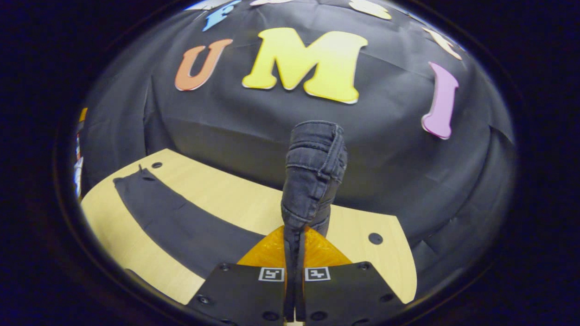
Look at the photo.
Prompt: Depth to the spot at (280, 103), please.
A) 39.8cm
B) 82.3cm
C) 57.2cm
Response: A

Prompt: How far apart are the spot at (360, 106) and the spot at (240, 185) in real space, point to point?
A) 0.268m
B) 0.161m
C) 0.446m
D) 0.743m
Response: C

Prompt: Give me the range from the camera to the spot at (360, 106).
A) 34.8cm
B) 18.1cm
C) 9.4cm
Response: A

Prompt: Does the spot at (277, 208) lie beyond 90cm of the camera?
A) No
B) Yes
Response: A

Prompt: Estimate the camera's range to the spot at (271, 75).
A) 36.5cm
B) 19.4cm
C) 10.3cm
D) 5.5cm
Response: A

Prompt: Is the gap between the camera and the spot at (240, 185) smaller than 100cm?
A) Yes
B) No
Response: A

